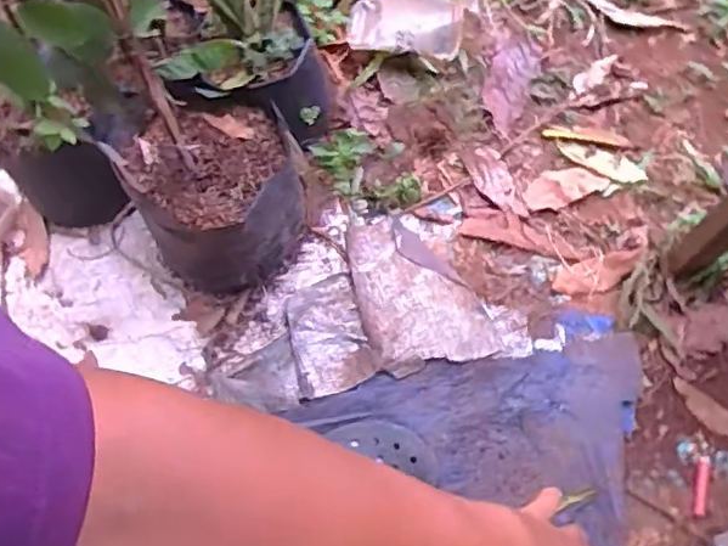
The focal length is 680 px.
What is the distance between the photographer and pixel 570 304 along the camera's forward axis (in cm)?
85.9

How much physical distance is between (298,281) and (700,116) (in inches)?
23.37

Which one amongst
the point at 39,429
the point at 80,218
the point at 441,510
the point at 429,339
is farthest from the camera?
the point at 80,218

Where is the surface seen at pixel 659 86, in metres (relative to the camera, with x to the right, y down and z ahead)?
(0.412, -0.259, 0.964)

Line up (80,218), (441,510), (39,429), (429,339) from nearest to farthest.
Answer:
(39,429) < (441,510) < (429,339) < (80,218)

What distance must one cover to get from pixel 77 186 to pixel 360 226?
0.379 m

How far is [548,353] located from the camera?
2.718 feet

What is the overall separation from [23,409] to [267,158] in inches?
21.89

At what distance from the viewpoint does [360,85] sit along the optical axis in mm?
963

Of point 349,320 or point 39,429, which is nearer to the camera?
point 39,429

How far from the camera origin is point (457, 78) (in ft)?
3.155

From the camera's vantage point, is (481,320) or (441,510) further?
(481,320)

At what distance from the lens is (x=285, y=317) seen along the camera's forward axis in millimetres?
853

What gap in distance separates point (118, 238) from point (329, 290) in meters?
0.294

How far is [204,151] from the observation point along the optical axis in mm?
762

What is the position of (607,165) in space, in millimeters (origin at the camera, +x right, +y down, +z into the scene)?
(332, -146, 942)

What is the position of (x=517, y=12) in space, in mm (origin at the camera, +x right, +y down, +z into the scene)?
(221, -376, 999)

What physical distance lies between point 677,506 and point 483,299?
31.9 centimetres

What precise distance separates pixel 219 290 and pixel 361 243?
7.51 inches

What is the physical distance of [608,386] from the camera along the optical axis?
804mm

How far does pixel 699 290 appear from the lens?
2.805 ft

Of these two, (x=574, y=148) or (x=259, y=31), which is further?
(x=574, y=148)

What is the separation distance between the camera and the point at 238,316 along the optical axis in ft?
2.843
